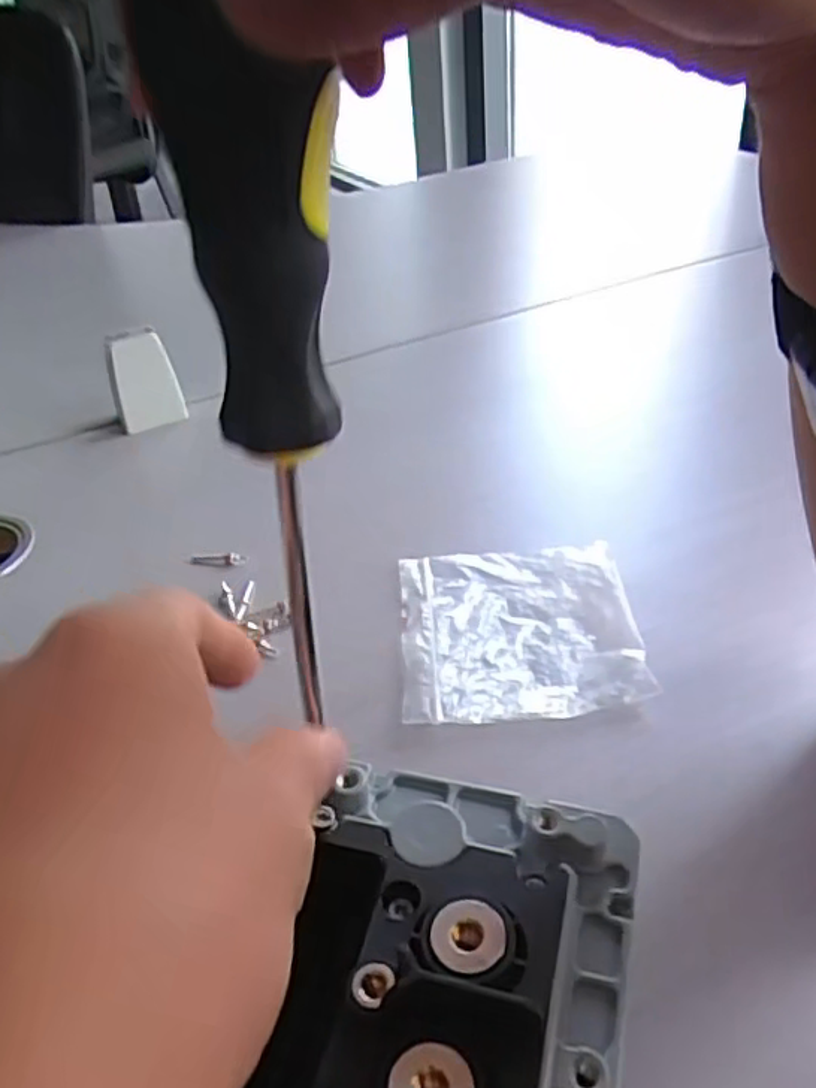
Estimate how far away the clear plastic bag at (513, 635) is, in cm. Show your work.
Opposite edges: (400, 640), (643, 641)
Actual size: about 10.9 cm
Apparent size = sqrt((643 - 400)^2 + (641 - 640)^2) = 243 px
Focal length: about 840 px
Depth = focal length * actual size / apparent size = 840 * 10.9 / 243 = 37.7 cm
